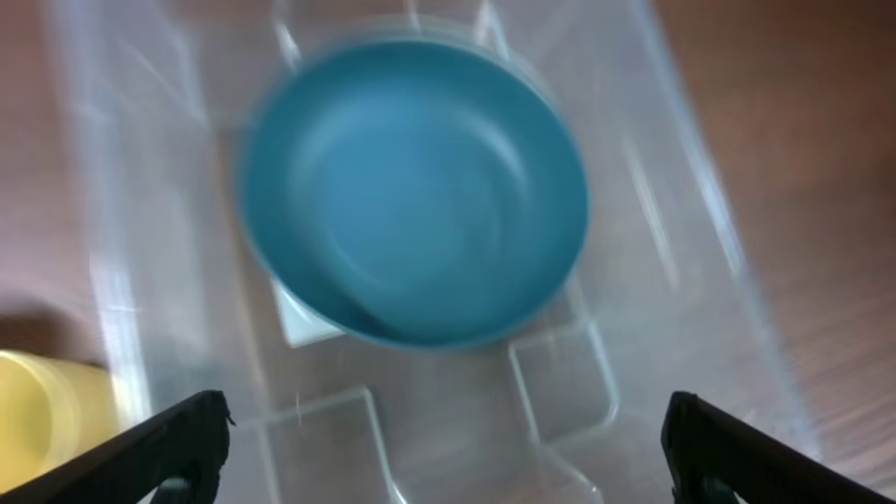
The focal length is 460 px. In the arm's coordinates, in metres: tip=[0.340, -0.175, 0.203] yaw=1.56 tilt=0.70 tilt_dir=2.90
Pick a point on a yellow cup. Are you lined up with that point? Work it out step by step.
Yellow cup: at (58, 401)
Where the gripper would land if it went straight down: (388, 374)
Gap right in the picture ~ -0.148 m
Gap up in the picture ~ -0.009 m
Picture right, in the arm's axes = (cos(yaw), sin(yaw)) = (cos(1.56), sin(1.56)) = (0.011, 1.000)
Picture up, in the arm's axes = (-sin(yaw), cos(yaw)) = (-1.000, 0.011)
Move = gap right * picture right + gap up * picture up = -0.148 * (0.011, 1.000) + (-0.009) * (-1.000, 0.011) = (0.007, -0.148) m
Goal = tip + move = (0.340, -0.175) + (0.007, -0.148) = (0.347, -0.323) m
Distance to move = sqrt(0.007**2 + (-0.148)**2) = 0.148 m
Lined up (within 0.02 m)? 0.148 >= 0.02, so no
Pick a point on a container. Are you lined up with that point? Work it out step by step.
Container: at (518, 420)
Where the gripper would land if it went straight down: (388, 374)
Gap right in the picture ~ 0.090 m
Gap up in the picture ~ -0.031 m
Picture right, in the arm's axes = (cos(yaw), sin(yaw)) = (cos(1.56), sin(1.56)) = (0.011, 1.000)
Picture up, in the arm's axes = (-sin(yaw), cos(yaw)) = (-1.000, 0.011)
Move = gap right * picture right + gap up * picture up = 0.090 * (0.011, 1.000) + (-0.031) * (-1.000, 0.011) = (0.032, 0.090) m
Goal = tip + move = (0.340, -0.175) + (0.032, 0.090) = (0.372, -0.085) m
Distance to move = sqrt(0.032**2 + 0.090**2) = 0.096 m
Lined up (within 0.02 m)? 0.096 >= 0.02, so no
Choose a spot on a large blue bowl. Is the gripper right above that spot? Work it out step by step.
Large blue bowl: at (412, 188)
Where the gripper would land if it went straight down: (388, 374)
Gap right in the picture ~ 0.011 m
Gap up in the picture ~ 0.121 m
Picture right, in the arm's axes = (cos(yaw), sin(yaw)) = (cos(1.56), sin(1.56)) = (0.011, 1.000)
Picture up, in the arm's axes = (-sin(yaw), cos(yaw)) = (-1.000, 0.011)
Move = gap right * picture right + gap up * picture up = 0.011 * (0.011, 1.000) + 0.121 * (-1.000, 0.011) = (-0.121, 0.012) m
Goal = tip + move = (0.340, -0.175) + (-0.121, 0.012) = (0.219, -0.163) m
Distance to move = sqrt((-0.121)**2 + 0.012**2) = 0.122 m
Lined up (within 0.02 m)? 0.122 >= 0.02, so no
